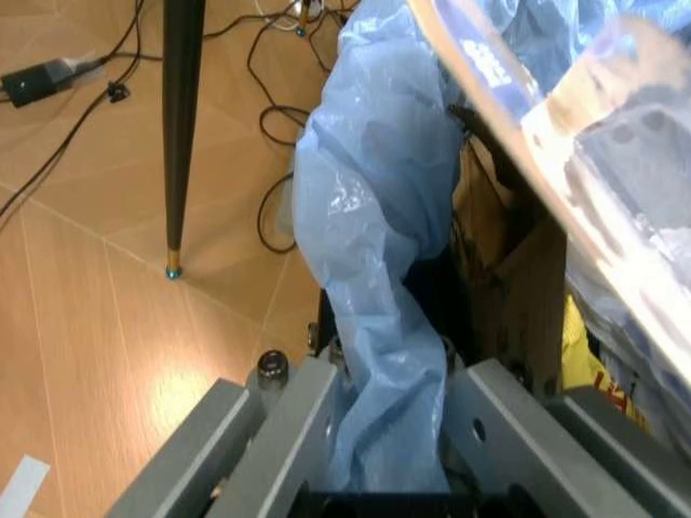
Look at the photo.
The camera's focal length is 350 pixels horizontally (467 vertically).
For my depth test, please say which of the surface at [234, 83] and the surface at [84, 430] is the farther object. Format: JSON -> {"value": "surface at [234, 83]"}
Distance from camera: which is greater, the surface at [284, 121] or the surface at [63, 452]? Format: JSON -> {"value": "surface at [284, 121]"}
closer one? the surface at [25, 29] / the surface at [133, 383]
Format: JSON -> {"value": "surface at [133, 383]"}
